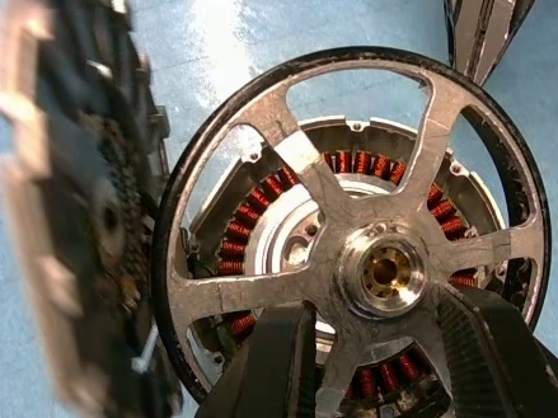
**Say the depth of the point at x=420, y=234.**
9.5 cm

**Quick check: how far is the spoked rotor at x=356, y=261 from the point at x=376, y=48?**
4.2 cm

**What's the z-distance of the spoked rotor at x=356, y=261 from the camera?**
9.1 cm

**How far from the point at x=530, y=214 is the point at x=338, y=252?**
4.3 cm

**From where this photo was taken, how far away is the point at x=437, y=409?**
10.5 cm

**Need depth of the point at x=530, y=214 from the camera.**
10.2 cm

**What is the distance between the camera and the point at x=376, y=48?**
9.9 cm

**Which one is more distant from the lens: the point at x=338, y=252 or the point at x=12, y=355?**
the point at x=12, y=355

